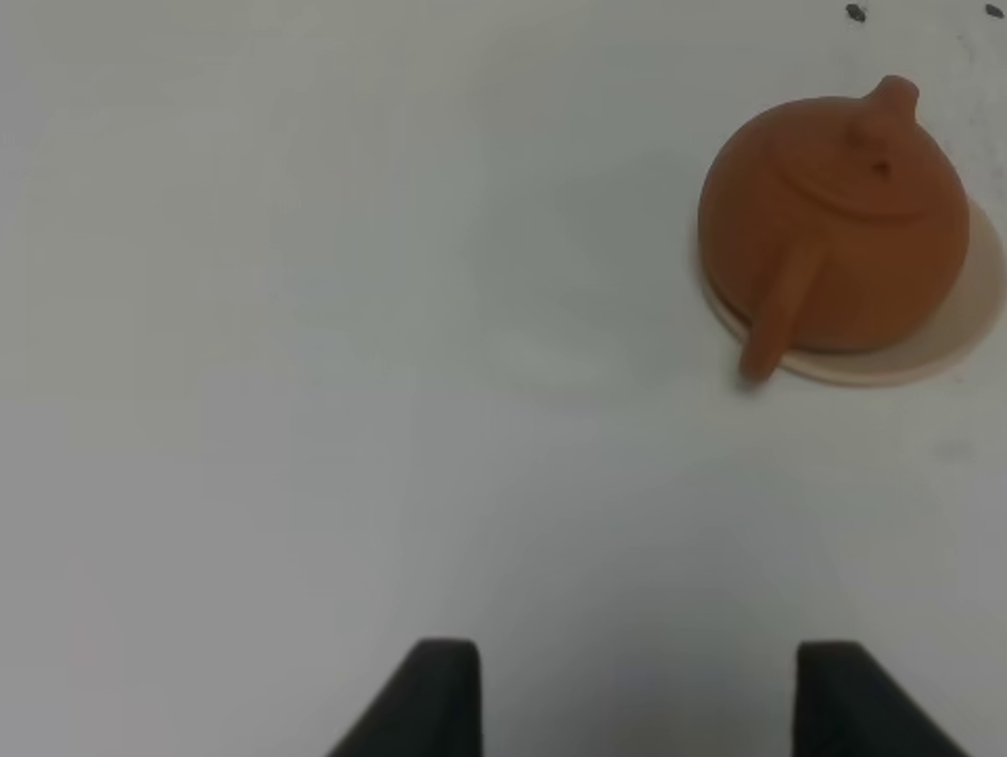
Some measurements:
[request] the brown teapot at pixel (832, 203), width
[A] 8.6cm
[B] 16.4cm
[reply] A
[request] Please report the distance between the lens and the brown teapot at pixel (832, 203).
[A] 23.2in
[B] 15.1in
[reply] B
